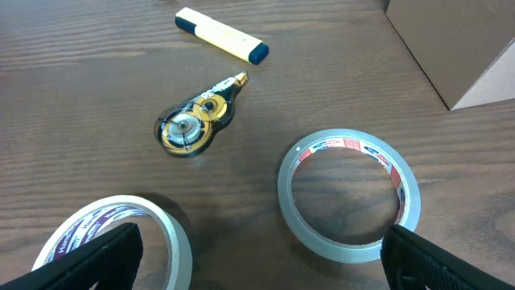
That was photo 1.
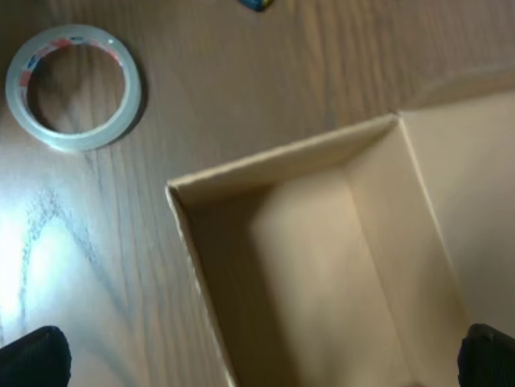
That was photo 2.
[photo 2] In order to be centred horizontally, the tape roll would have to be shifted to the right.
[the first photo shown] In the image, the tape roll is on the right.
